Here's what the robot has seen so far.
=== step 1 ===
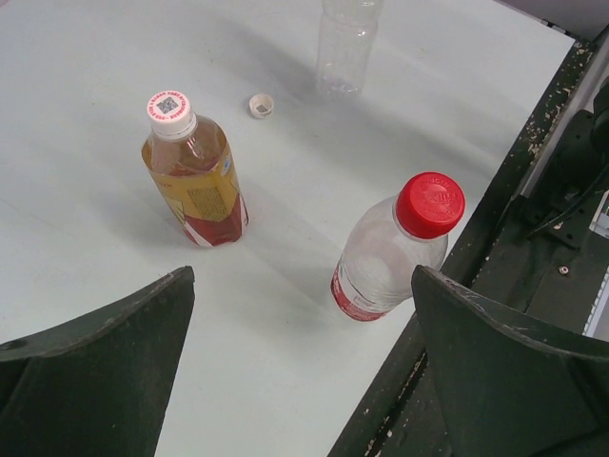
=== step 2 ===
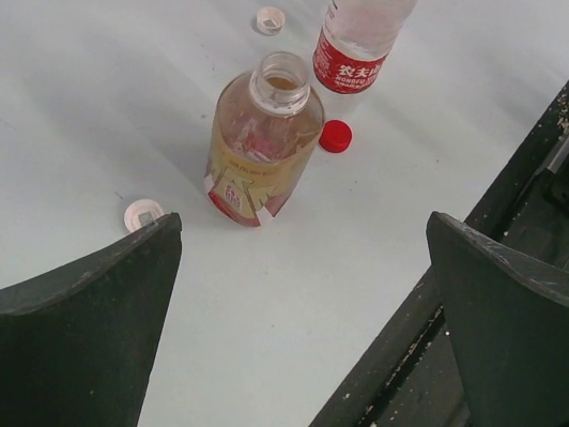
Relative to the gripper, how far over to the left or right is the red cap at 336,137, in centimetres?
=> right 2.8 cm
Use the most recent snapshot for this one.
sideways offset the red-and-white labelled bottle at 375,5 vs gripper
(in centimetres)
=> right 5.1 cm
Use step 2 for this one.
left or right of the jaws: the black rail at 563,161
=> right
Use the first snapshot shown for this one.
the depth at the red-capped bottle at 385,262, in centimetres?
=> approx. 22.6 cm
